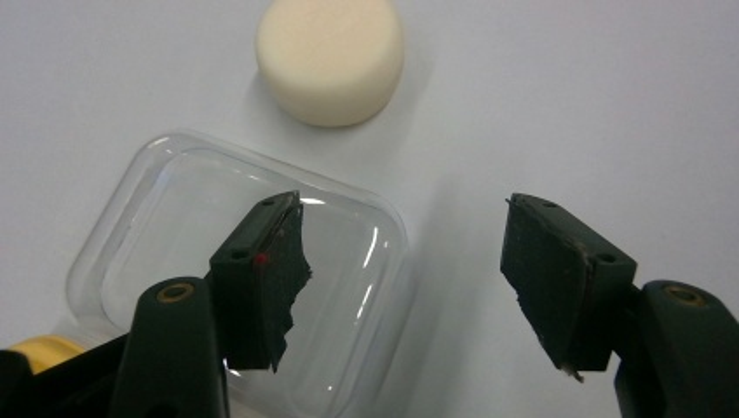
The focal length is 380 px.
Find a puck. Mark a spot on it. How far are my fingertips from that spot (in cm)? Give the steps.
Where the fingertips would meet: at (401, 234), depth ≈ 11.4 cm
Puck: at (330, 56), depth ≈ 15.4 cm
Ahead = object depth - fingertip depth = 15.4 - 11.4 = 4.0 cm
Right of the fingertips ≈ -2.6 cm
Down from the fingertips ≈ -7.0 cm
Straight-line distance = √(ahead² + right² + down²) = √(4.0² + (-2.6)² + (-7.0)²) = 8.5 cm
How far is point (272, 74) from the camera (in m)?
0.157
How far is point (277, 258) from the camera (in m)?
0.082
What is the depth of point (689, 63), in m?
0.172
